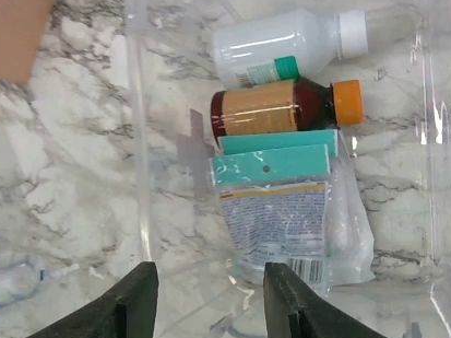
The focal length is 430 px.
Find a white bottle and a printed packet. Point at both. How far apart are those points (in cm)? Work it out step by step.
White bottle: at (283, 44), depth ≈ 27.4 cm
Printed packet: at (282, 220), depth ≈ 27.8 cm
Offset in the image plane ≈ 11.2 cm
Depth offset = 27.8 − 27.4 = 0.4 cm
Total distance = √(offset in the image plane² + depth offset²) = √(11.2² + 0.4²) = 11.2 cm
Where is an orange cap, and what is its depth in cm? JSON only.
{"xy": [348, 103], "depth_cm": 27.1}
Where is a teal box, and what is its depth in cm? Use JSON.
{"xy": [274, 154], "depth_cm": 28.2}
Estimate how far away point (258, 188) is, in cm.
28.5
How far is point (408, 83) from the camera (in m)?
0.291
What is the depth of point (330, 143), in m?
0.275
